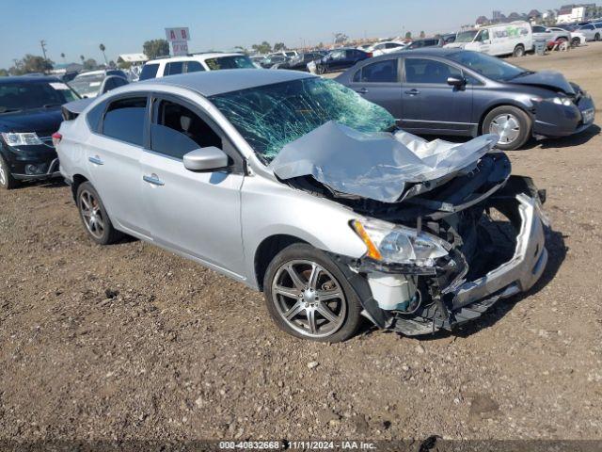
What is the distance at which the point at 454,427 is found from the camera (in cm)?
254

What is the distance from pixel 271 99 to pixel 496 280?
215 cm

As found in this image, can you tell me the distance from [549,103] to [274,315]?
5935mm

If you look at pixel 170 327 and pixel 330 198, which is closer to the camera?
pixel 330 198

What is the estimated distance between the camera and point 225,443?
102 inches

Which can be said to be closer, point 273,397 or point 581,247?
point 273,397

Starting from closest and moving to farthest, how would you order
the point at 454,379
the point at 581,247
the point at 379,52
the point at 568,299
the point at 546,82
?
the point at 454,379 < the point at 568,299 < the point at 581,247 < the point at 546,82 < the point at 379,52

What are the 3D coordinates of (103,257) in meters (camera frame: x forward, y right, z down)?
(4.98, -2.00, 0.32)

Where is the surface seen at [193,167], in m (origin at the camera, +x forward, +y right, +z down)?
(3.24, -0.71, -0.39)

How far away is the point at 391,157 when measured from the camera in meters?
3.35

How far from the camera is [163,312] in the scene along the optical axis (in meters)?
3.88

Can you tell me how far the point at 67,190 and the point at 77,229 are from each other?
2195 millimetres

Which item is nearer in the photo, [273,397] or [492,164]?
[273,397]

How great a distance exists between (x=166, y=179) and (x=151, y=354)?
1.33 metres

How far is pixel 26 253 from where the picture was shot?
5320 mm

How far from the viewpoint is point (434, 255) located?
9.07 feet

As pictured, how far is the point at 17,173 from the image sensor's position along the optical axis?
7676mm

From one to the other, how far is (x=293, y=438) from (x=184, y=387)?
2.66 ft

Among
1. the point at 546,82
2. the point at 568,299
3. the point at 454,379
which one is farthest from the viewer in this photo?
the point at 546,82

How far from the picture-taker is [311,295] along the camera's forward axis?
3.17m

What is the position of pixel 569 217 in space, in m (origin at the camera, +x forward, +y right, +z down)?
(4.86, 2.66, -0.09)

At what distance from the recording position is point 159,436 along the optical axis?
8.78 ft

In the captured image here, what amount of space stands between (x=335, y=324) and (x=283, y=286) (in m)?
0.43
